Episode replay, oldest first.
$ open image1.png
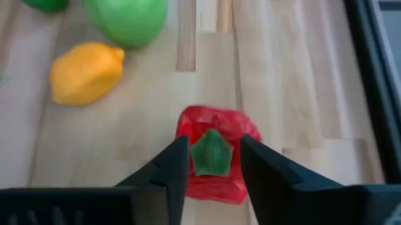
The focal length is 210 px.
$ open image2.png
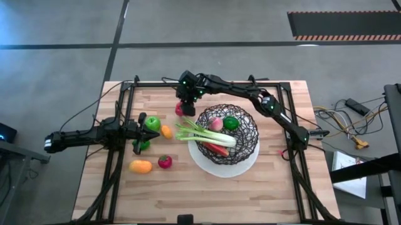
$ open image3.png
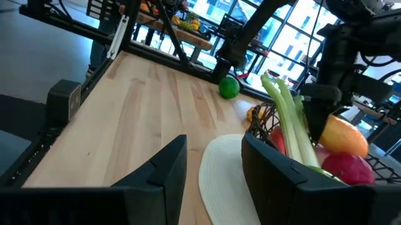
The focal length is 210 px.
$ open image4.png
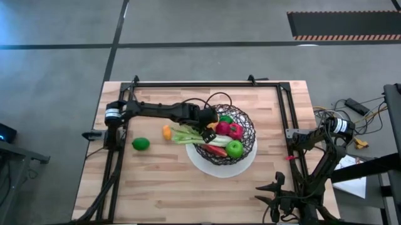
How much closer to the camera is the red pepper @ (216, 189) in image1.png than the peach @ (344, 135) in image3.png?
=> 24.0 cm.
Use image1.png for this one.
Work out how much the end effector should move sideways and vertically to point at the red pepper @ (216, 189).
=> 0.0 cm left, 2.7 cm down.
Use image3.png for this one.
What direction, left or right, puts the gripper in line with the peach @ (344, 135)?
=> Right.
